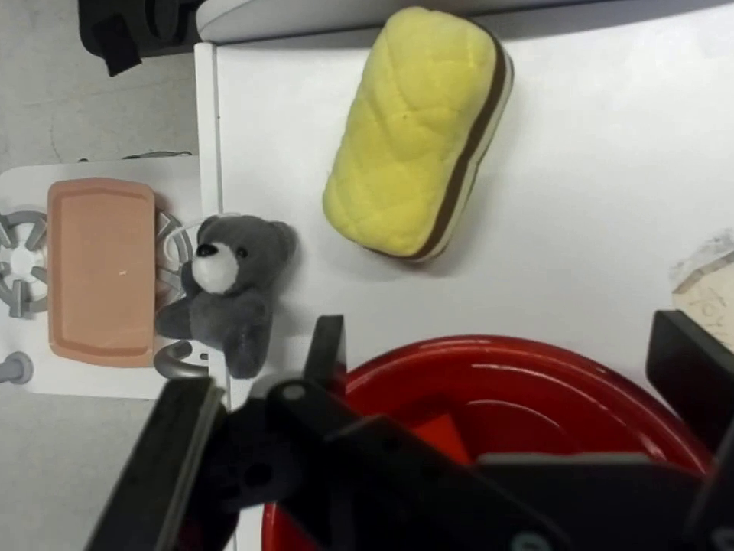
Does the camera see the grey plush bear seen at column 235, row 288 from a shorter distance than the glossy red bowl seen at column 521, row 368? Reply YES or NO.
NO
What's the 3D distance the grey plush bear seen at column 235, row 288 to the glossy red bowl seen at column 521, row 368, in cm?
approx. 11.1cm
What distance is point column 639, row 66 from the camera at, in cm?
approx. 20.6cm
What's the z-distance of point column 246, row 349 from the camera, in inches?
approx. 8.7in
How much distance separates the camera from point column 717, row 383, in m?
approx. 0.126m
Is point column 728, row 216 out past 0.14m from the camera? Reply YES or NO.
YES
